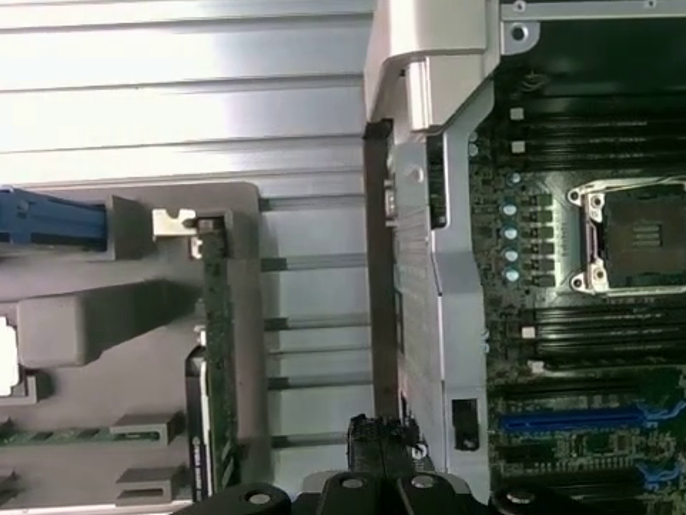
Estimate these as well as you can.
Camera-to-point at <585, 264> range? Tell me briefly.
Maybe 35.6 centimeters.
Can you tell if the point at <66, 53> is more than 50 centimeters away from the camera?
No.
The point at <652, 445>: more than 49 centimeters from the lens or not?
No.
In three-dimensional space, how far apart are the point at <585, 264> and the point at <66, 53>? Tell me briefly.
Around 36.4 centimeters, point to point.
